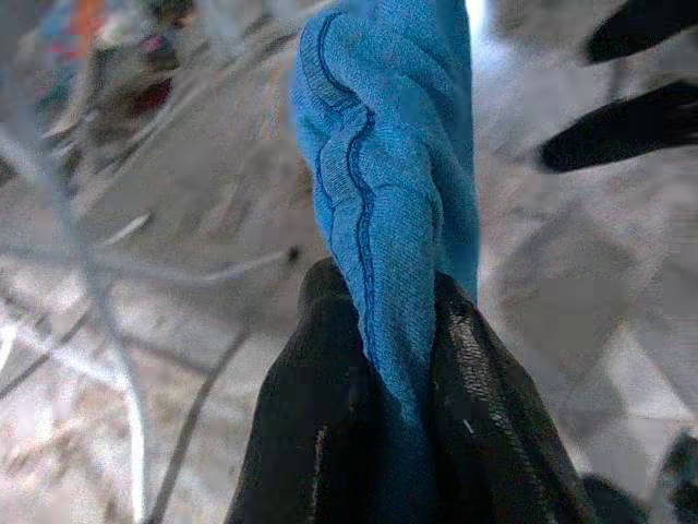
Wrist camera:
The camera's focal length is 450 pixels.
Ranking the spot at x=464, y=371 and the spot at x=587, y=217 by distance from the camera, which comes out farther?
the spot at x=587, y=217
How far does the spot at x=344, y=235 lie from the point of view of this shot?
75 millimetres
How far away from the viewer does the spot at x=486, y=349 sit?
61 millimetres
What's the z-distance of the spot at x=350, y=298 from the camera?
72 millimetres
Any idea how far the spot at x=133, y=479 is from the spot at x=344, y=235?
902 millimetres
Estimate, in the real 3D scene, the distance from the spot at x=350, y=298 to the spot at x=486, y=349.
23 millimetres
